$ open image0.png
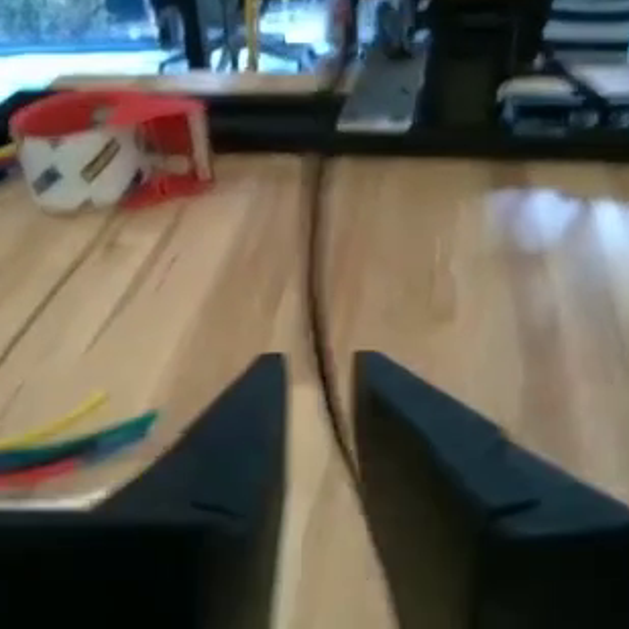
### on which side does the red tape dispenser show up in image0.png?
left

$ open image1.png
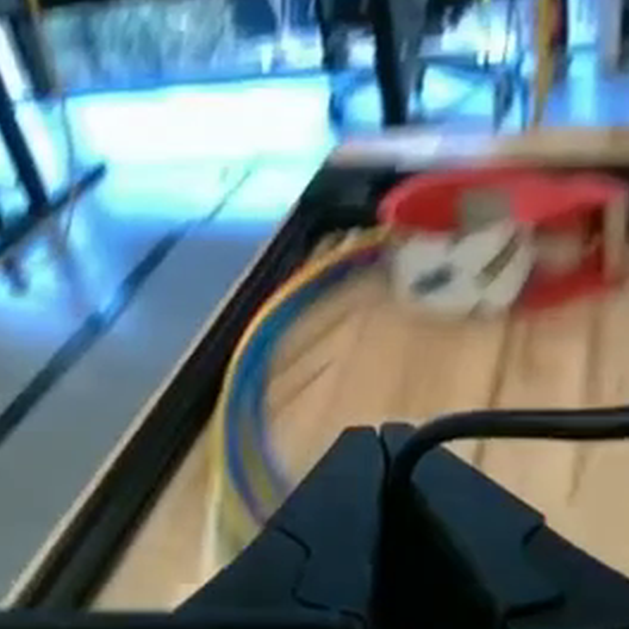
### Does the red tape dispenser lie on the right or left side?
right

